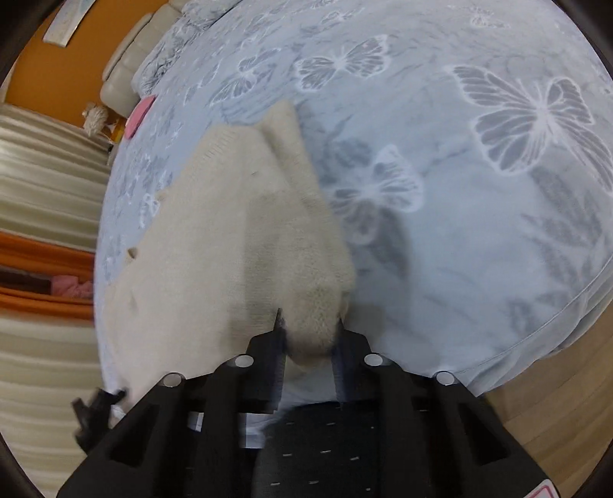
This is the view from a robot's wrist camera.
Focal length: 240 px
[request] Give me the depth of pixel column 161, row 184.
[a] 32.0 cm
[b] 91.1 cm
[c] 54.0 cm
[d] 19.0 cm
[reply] a
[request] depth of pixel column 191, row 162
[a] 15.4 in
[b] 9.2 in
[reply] b
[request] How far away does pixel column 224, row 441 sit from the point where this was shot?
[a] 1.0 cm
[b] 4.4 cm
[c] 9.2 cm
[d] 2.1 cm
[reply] b
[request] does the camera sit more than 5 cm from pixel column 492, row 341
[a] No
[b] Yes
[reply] b
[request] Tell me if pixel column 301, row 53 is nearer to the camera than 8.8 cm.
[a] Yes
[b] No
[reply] b
